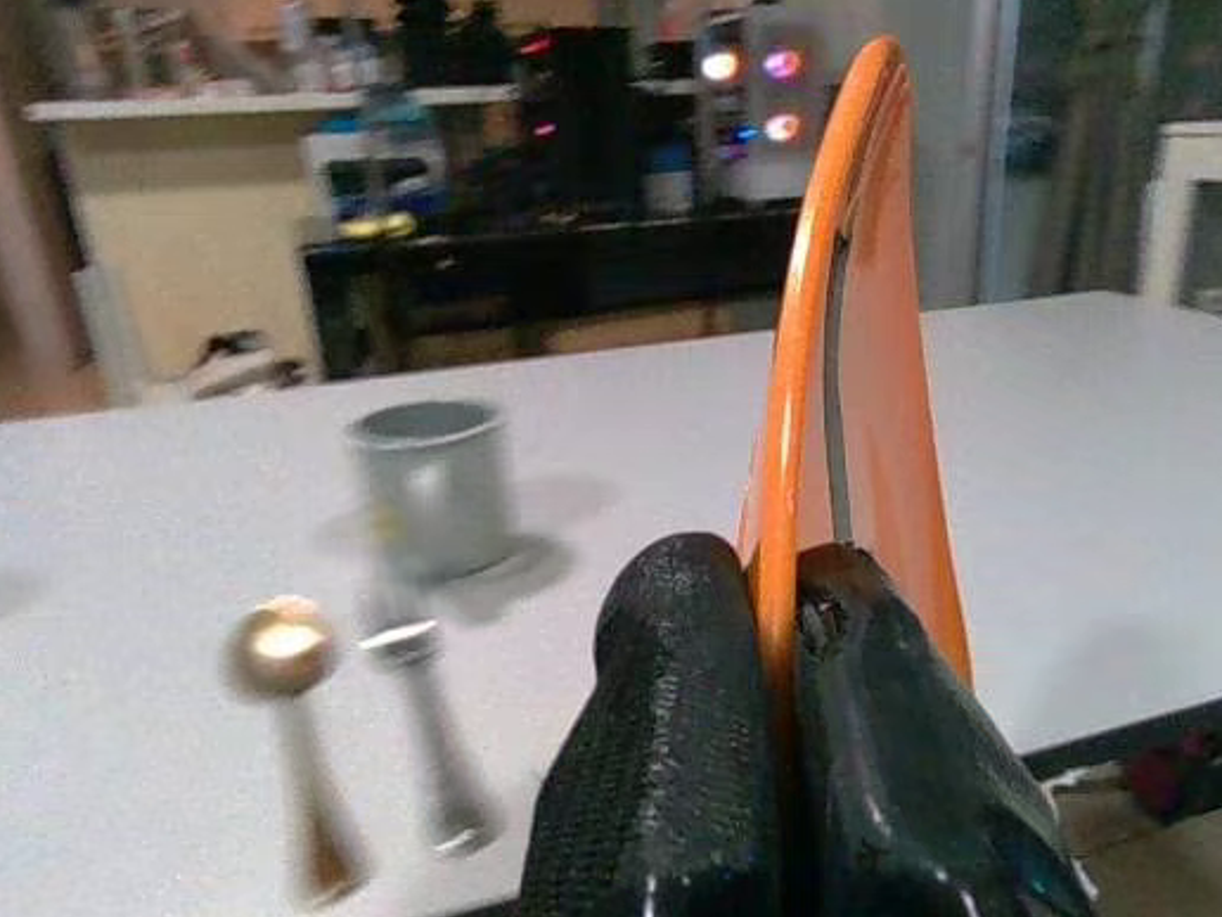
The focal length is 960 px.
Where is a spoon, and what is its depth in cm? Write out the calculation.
Position in the image: (280, 655)
Edge pixels: (274, 601), (312, 902)
Size in pixels = √((312 - 274)² + (902 - 601)²) = 303 px
Actual size ≈ 10.6 cm
Distance = focal length · actual size / size in pixels = 960 · 10.6 / 303 = 33.6 cm
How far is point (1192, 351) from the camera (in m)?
0.884
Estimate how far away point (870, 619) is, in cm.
7.2
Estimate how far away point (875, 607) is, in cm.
7.4
